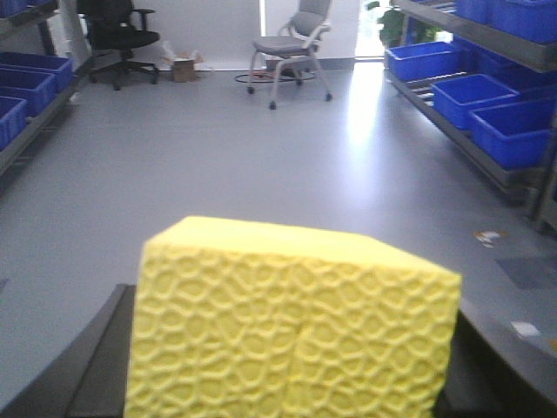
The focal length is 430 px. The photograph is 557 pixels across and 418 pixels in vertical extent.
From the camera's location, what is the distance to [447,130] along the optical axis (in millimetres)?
2425

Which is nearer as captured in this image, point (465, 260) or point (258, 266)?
point (258, 266)

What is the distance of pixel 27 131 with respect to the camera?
7.911ft

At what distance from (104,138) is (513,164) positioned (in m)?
2.406

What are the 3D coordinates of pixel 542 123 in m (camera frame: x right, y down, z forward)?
(1.359, -0.366, 2.228)

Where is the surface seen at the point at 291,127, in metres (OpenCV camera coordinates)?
(0.095, -0.466, 2.996)

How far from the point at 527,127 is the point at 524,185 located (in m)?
0.448

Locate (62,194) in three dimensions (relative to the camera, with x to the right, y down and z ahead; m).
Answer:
(-1.116, 0.002, 2.234)

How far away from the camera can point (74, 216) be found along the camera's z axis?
2058mm

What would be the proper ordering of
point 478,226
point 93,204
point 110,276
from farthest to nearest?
point 93,204
point 478,226
point 110,276

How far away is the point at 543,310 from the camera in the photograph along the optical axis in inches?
59.64

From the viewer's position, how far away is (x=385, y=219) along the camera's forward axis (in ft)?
6.613

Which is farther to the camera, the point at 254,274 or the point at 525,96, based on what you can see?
the point at 525,96

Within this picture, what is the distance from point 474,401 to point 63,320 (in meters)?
1.667

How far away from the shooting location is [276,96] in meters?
3.342

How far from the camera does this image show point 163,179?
7.762ft

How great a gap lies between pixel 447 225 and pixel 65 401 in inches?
81.22

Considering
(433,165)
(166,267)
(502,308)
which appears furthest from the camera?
(433,165)

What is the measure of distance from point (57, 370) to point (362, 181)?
2301 mm

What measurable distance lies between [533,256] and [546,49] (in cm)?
83.8

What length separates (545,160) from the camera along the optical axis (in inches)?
71.12

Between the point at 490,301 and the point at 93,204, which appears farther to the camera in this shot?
the point at 93,204

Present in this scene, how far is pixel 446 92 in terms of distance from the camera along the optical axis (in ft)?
8.703
